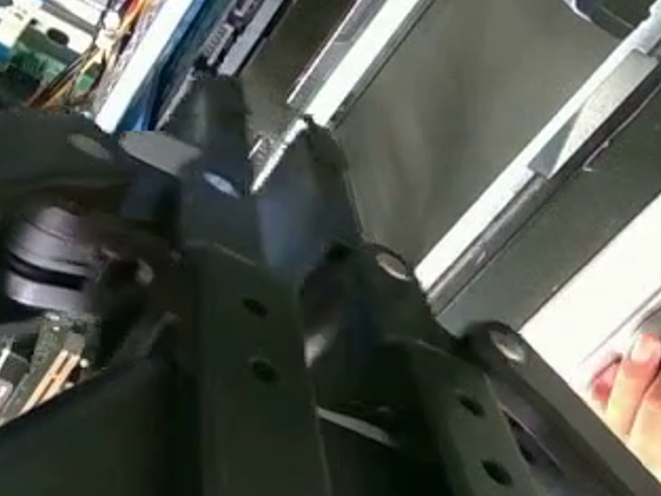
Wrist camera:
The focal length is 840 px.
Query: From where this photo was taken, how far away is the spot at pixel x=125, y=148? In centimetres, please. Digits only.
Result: 11.4
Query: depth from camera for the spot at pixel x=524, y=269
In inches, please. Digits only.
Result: 7.5
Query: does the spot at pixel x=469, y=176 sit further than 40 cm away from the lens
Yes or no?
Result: No
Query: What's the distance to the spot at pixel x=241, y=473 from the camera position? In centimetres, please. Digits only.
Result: 7.0
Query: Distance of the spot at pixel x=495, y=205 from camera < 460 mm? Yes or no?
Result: Yes
